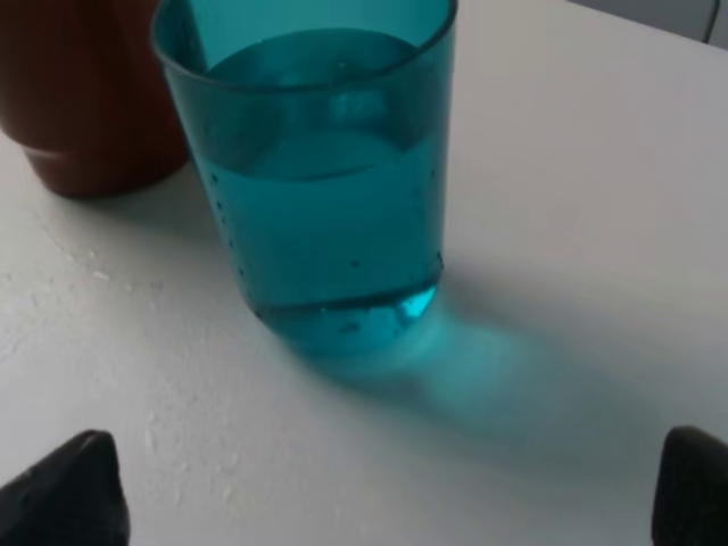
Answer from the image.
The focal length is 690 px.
(1) How far off are the gripper fingertips from the red cup at (80, 101)? A rough figure will do.
Solution: 179 mm
